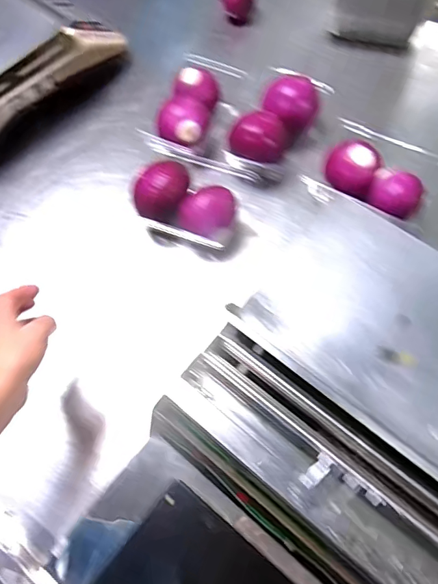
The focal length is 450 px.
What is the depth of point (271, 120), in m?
0.628
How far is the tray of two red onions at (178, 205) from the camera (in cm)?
60.7
